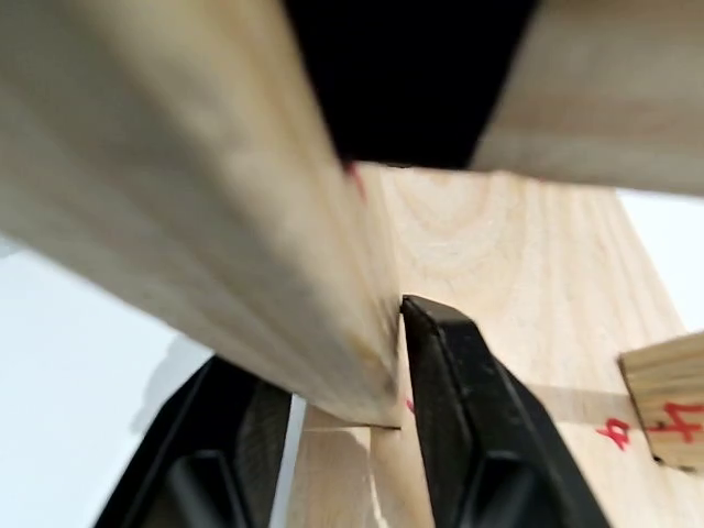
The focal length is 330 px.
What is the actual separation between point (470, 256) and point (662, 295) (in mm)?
97

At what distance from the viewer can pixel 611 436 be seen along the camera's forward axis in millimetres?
124

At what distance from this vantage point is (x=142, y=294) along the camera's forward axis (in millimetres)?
50

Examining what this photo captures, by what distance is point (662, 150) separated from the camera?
4.2 centimetres

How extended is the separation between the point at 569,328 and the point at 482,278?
4.1 centimetres

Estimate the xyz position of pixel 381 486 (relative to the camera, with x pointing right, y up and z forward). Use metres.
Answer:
(0.009, -0.062, 0.102)

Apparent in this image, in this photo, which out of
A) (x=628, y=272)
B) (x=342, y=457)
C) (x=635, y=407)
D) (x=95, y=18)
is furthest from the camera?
(x=628, y=272)

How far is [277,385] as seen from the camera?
7.0 centimetres

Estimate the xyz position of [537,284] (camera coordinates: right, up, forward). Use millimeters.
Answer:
(85, 0, 154)

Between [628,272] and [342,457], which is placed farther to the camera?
[628,272]

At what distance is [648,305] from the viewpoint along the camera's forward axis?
0.158 metres

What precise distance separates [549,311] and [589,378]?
3.0 cm

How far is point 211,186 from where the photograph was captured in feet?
0.115

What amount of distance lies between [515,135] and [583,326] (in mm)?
137

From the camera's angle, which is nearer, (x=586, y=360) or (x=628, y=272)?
(x=586, y=360)

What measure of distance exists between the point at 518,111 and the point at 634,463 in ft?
0.473

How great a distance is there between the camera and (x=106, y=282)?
0.047 metres

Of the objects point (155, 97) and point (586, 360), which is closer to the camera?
point (155, 97)

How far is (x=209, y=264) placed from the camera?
0.045 m

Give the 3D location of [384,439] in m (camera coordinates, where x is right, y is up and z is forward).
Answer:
(0.011, -0.051, 0.110)

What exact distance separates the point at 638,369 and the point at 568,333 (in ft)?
0.088

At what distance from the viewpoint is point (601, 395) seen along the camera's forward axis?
0.131 metres

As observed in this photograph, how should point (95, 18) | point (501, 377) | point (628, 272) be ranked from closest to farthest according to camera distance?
point (95, 18) → point (501, 377) → point (628, 272)
